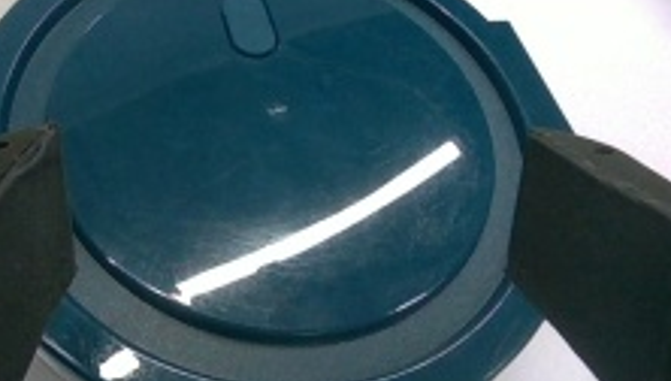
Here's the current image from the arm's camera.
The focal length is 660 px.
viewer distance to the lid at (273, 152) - 0.155 meters.
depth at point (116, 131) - 0.146 meters.
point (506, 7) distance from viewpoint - 0.308 meters.
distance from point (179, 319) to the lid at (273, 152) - 0.046 meters.
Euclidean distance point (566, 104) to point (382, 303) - 0.174 meters.
